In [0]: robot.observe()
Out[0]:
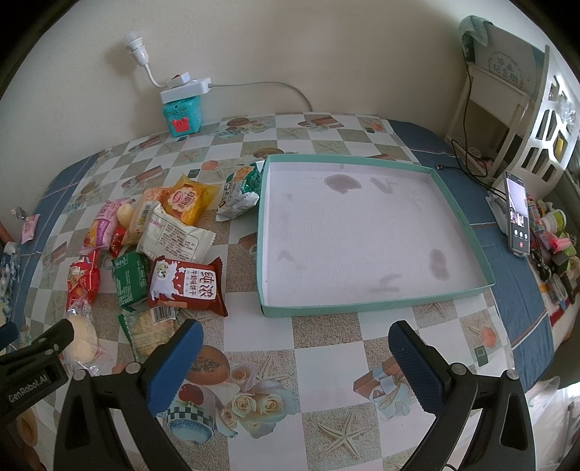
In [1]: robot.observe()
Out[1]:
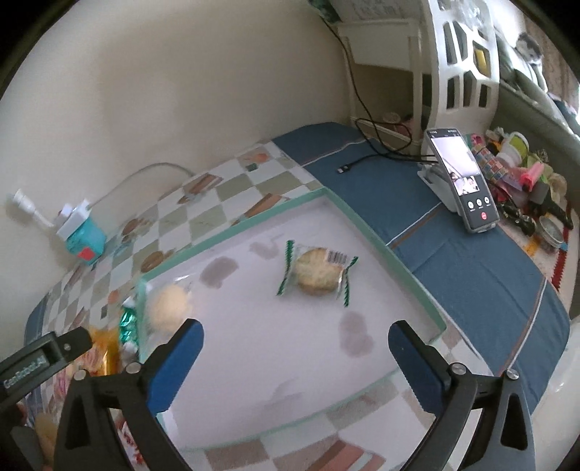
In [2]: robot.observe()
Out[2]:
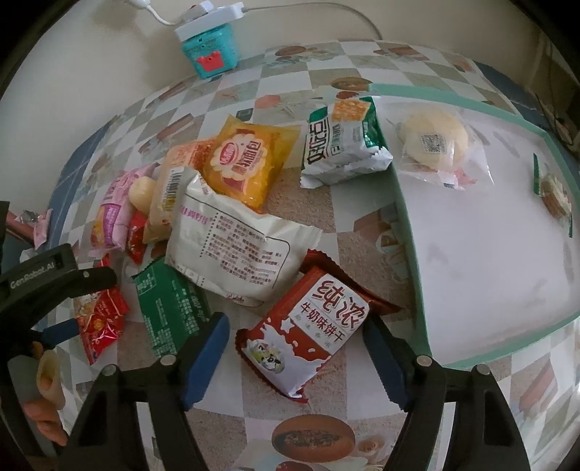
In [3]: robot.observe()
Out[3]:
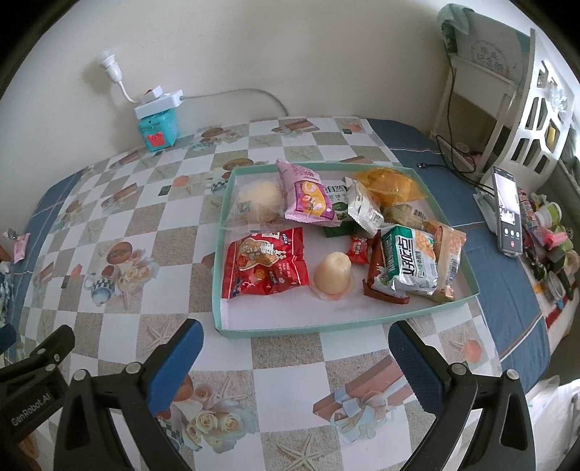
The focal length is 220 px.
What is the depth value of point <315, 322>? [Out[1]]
approximately 21 cm
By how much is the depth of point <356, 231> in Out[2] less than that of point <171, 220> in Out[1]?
23 cm
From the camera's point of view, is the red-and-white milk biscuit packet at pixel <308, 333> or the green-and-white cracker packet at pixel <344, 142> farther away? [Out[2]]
the green-and-white cracker packet
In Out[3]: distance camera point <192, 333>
approximately 9 cm
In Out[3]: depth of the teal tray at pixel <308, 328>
approximately 19 cm
